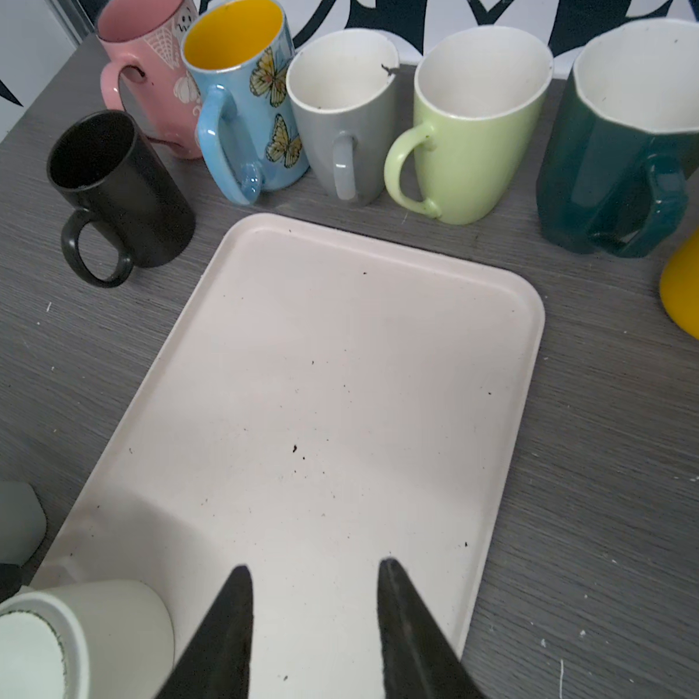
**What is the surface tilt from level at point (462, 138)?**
Around 89°

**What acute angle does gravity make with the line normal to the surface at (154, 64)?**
Around 89°

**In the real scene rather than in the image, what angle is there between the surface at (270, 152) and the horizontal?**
Around 87°

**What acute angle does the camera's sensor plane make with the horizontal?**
Around 25°

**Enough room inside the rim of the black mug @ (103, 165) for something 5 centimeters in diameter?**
Yes

